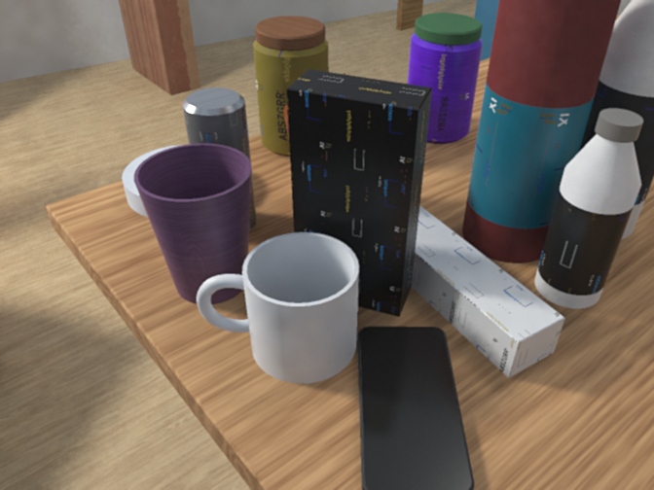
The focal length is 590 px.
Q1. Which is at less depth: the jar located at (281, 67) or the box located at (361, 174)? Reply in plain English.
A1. Of the two, the jar located at (281, 67) and the box located at (361, 174), the one nearest the camera is the box.

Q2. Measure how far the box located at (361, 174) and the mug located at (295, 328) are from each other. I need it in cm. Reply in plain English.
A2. distance from the box located at (361, 174) to the mug located at (295, 328) is roughly 11.7 cm

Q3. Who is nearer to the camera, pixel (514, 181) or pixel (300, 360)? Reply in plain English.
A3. Comparing pixel (514, 181) and pixel (300, 360), the smaller distance from the camera belongs to pixel (300, 360).

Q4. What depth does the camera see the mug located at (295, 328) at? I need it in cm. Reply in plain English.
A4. Looking through the camera, the mug located at (295, 328) is about 40.0 cm away.

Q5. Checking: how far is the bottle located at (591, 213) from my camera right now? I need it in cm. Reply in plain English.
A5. The depth of the bottle located at (591, 213) is 43.7 cm.

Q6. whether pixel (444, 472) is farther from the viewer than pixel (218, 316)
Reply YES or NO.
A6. NO

